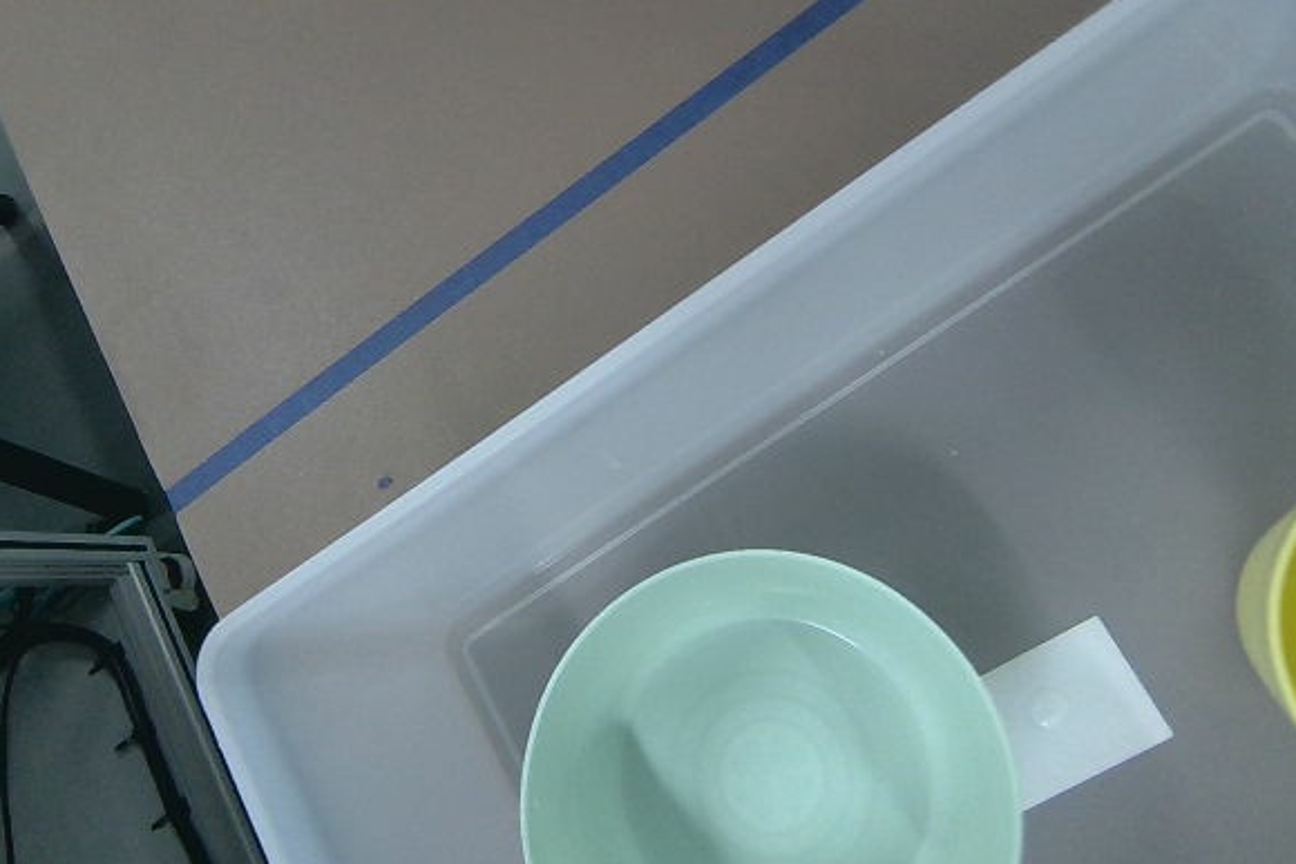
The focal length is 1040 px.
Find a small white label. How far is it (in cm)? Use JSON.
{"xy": [1078, 713], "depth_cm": 27.7}
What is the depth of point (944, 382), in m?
0.30
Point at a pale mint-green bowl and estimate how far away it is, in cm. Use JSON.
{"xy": [760, 731], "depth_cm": 28.5}
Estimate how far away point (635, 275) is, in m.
0.34
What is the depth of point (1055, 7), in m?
0.32
